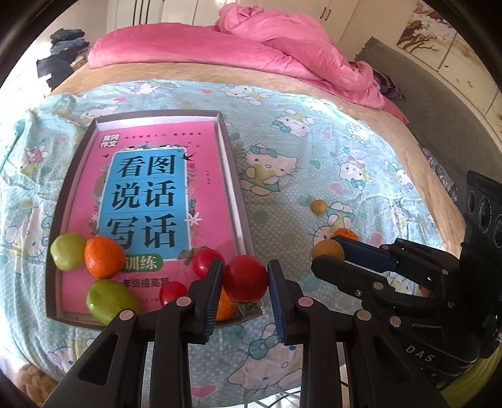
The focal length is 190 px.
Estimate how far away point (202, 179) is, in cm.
24.6
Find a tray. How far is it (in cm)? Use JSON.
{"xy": [234, 176], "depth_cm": 23.2}
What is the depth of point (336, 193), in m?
0.317
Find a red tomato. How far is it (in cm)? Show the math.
Position in the image: (245, 278)
Opposite edges: (245, 254), (245, 303)
Span in the image = 303 - 254 = 49 px
Physical span ≈ 3.0 cm
Distance from the camera = focal length * physical span / span in the image = 190 * 3.0 / 49 = 11.6 cm
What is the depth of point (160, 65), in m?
0.437
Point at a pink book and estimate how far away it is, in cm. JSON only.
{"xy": [151, 201], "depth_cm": 21.1}
